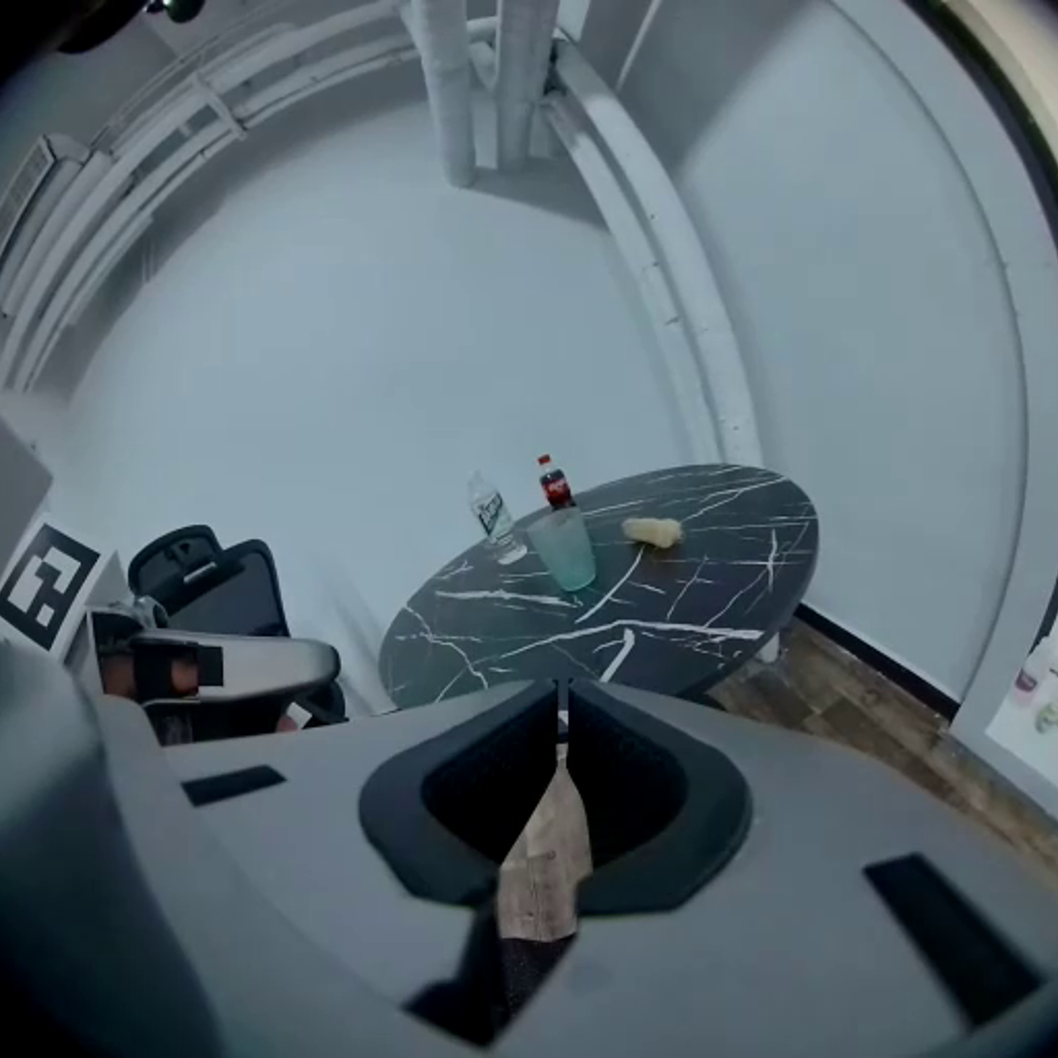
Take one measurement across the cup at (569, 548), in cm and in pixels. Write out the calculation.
True size ≈ 6.8 cm
Opposite edges: (542, 559), (590, 540)
Size in pixels = √((590 − 542)² + (559 − 540)²) = 52 px
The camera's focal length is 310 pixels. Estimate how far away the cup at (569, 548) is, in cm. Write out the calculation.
Depth = focal length × true size / size in pixels = 310 × 6.8 / 52 = 40.5 cm
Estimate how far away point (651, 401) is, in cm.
109.5
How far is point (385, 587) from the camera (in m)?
1.113
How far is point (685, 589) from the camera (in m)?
0.327
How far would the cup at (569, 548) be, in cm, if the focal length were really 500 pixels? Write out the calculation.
Depth = focal length × true size / size in pixels = 500 × 6.8 / 52 = 65.4 cm
